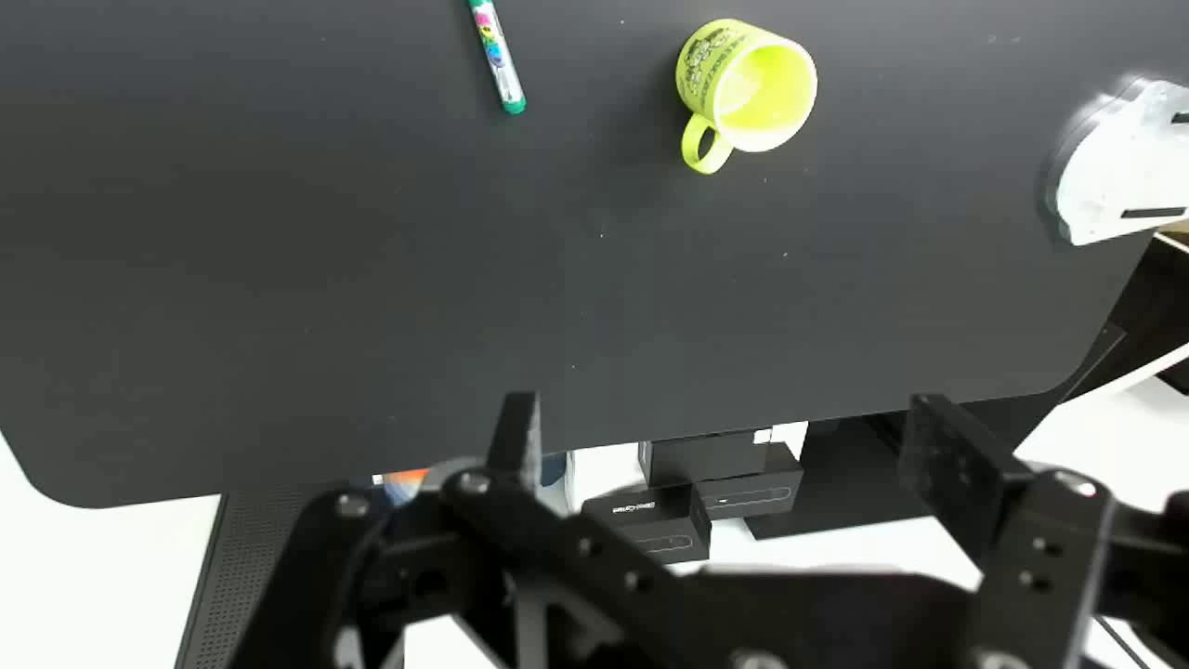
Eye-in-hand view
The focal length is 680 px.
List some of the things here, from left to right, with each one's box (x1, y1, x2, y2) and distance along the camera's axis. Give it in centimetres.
1. green marker pen: [468, 0, 526, 114]; 53.8 cm
2. black box: [581, 484, 710, 563]; 103.5 cm
3. black box: [637, 430, 767, 486]; 100.2 cm
4. yellow mug: [676, 19, 817, 174]; 60.3 cm
5. black box: [695, 443, 804, 520]; 110.1 cm

